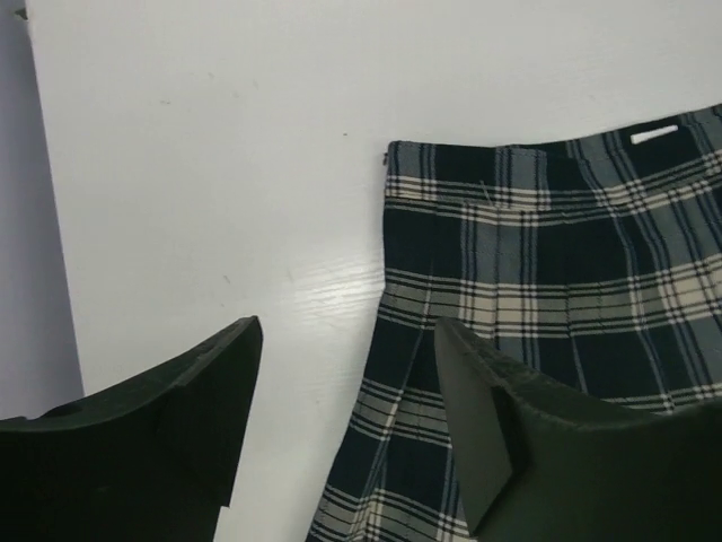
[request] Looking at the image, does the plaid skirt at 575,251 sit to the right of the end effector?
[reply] yes
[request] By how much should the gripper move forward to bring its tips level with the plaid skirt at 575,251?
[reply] 0.134 m
